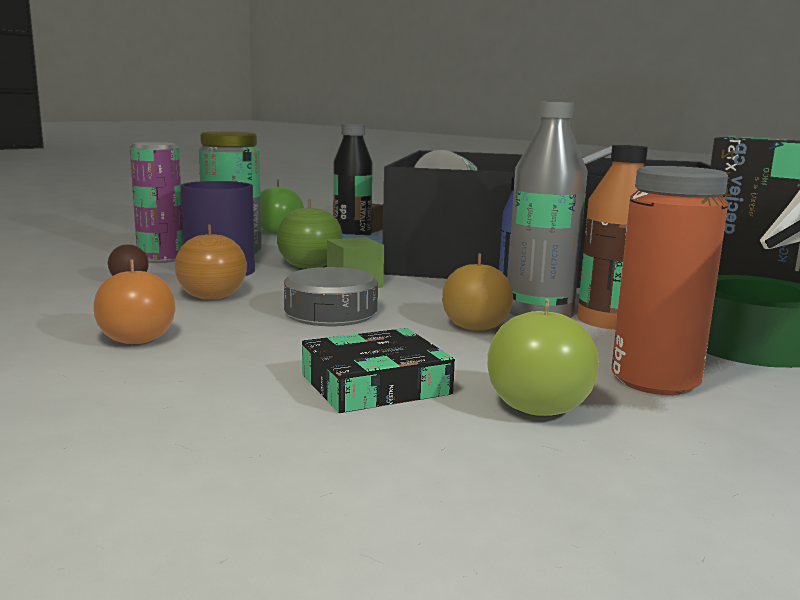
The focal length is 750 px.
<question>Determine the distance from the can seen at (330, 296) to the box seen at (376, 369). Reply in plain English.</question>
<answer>Straight line: 17.3 centimetres.</answer>
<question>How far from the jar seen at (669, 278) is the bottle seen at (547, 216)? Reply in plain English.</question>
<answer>Looks like 18.2 centimetres.</answer>
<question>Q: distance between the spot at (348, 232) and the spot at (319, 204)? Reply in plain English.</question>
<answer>approx 38.6 centimetres</answer>
